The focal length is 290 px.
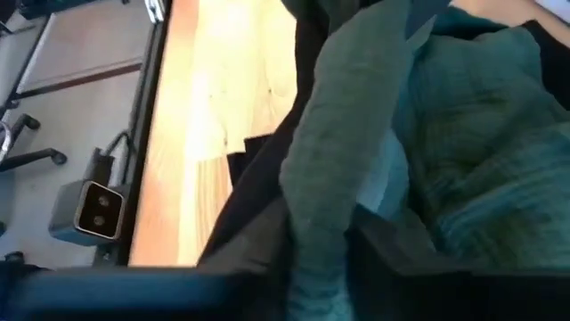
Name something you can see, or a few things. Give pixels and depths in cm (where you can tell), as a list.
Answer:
- black garment (258,178)
- green garment (311,205): 8.6 cm

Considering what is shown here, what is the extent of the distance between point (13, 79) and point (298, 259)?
101.40 inches

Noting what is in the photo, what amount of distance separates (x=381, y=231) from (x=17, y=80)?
2563 mm

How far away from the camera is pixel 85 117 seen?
154.6 centimetres

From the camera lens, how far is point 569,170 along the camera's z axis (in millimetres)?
153

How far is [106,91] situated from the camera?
1.616 metres

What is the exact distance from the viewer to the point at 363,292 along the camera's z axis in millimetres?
81

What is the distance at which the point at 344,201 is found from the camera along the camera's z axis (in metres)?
0.087

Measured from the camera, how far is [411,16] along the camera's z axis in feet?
0.373

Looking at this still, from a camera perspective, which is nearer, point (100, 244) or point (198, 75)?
point (100, 244)

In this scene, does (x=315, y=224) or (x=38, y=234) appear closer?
(x=315, y=224)

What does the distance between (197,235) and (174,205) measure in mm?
43

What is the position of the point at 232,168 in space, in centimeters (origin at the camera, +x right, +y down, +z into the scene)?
(-5.2, 0.7, 28.5)

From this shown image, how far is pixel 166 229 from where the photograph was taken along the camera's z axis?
0.883 feet

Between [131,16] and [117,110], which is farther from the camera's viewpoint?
[131,16]

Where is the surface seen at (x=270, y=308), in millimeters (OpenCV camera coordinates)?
(-3, 33, 65)

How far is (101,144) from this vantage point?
1418mm
